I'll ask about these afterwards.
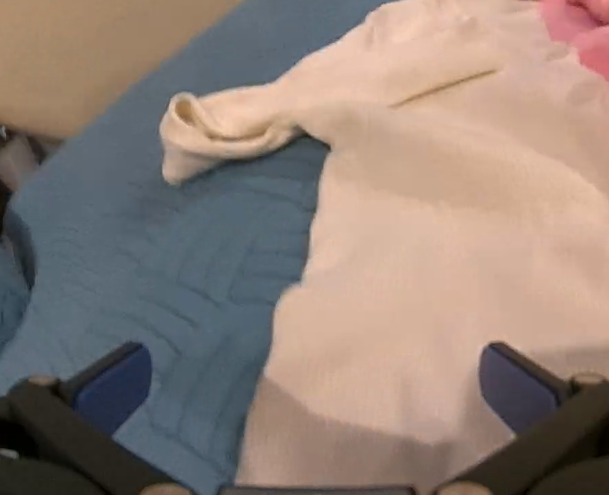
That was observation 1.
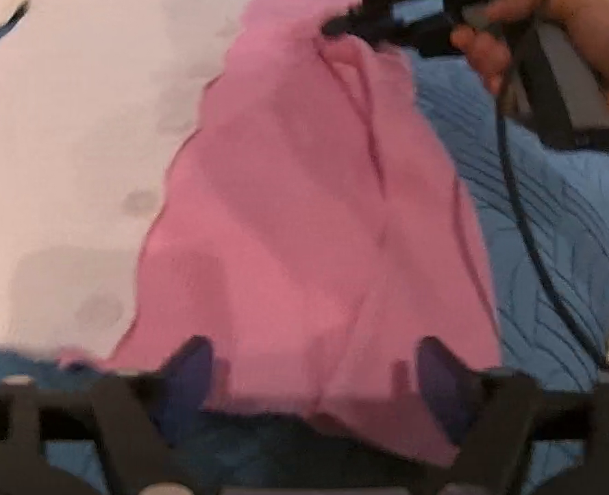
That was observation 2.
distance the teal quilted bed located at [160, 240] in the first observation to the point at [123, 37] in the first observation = 59.9 cm
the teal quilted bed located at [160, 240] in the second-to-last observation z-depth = 31.6 cm
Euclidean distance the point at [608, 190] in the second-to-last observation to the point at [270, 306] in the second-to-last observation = 15.9 cm
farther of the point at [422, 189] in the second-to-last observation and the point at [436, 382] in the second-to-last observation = The point at [422, 189] in the second-to-last observation
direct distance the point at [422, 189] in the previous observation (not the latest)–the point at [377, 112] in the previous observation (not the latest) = 8.1 cm
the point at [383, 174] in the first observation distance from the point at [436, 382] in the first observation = 12.3 cm
